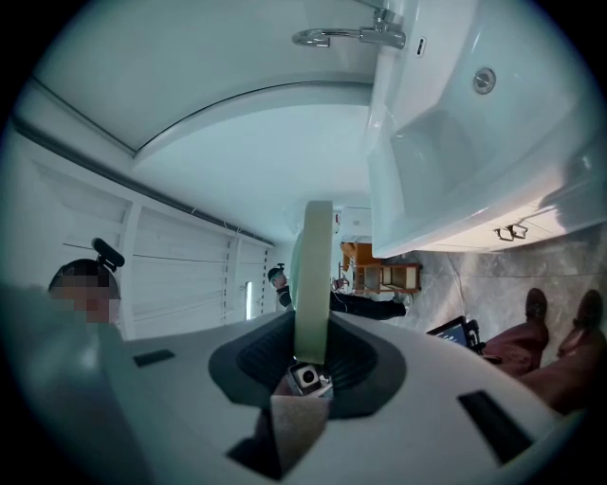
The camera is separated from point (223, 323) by two hundred forty-one centimetres.
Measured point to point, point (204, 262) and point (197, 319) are ninety-four centimetres apart.
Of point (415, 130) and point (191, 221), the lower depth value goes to point (415, 130).
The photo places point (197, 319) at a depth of one hundred seventy-nine centimetres.
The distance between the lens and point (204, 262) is two hundred two centimetres.
